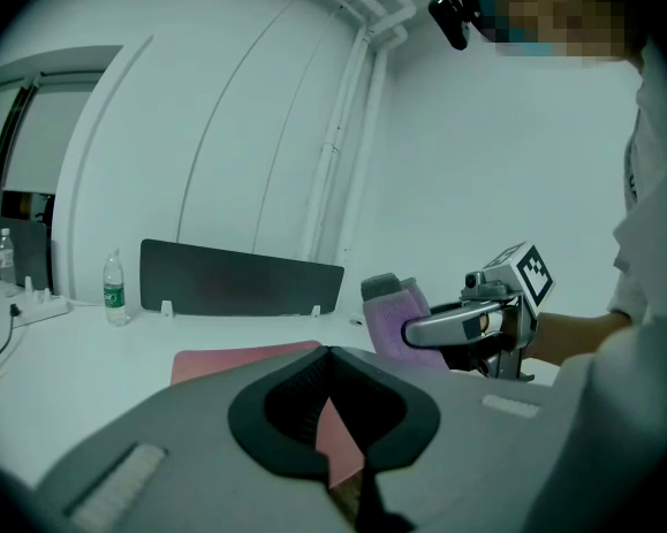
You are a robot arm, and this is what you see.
viewer distance to the point at (395, 184)	34 inches
the point at (478, 198) camera depth	24 inches
the point at (335, 170) compared to the point at (247, 333), nearer	The point at (247, 333)
the point at (453, 272) compared to the point at (423, 185), nearer	The point at (453, 272)
the point at (447, 180) depth	27 inches
straight-line distance the point at (478, 198) to the point at (453, 272)	13 inches
